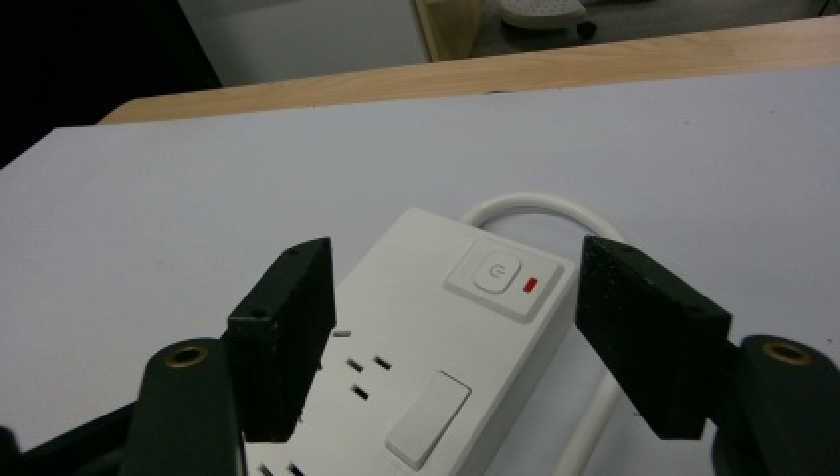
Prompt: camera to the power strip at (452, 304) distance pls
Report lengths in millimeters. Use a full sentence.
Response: The estimated depth of the power strip at (452, 304) from the camera is 162 millimeters.

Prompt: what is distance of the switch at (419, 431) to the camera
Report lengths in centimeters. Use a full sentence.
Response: The camera sees the switch at (419, 431) at a depth of 13.3 centimeters.

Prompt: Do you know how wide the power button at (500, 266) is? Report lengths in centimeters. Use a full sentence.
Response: To grasp the power button at (500, 266), the gripper must open about 1.2 centimeters.

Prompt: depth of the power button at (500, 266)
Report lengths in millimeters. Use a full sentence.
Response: The estimated depth of the power button at (500, 266) from the camera is 164 millimeters.

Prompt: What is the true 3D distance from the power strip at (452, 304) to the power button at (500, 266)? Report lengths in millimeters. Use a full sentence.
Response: The straight-line distance between the power strip at (452, 304) and the power button at (500, 266) is 23 millimeters.

